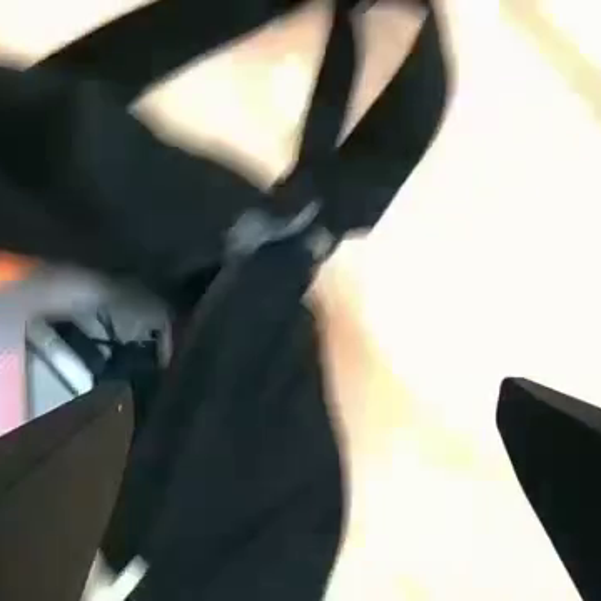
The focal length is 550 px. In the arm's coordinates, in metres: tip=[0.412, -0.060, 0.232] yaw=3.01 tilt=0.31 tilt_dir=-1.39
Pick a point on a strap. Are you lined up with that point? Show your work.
Strap: pixel (349, 176)
Spot straight below the gripper: (314, 321)
Gap right in the image: about 0.019 m
Gap up in the image: about 0.082 m
Image right, in the arm's axes = (cos(yaw), sin(yaw)) = (cos(3.01), sin(3.01)) = (-0.991, 0.131)
Image up, in the arm's axes = (-sin(yaw), cos(yaw)) = (-0.131, -0.991)
Move = gap right * image right + gap up * image up = 0.019 * (-0.991, 0.131) + 0.082 * (-0.131, -0.991) = (-0.030, -0.079) m
Goal = tip + move = (0.412, -0.060) + (-0.030, -0.079) = (0.382, -0.139) m
Distance to move = sqrt((-0.030)^2 + (-0.079)^2) = 0.085 m
Lined up (within 0.02 m)? 0.085 >= 0.02, so no
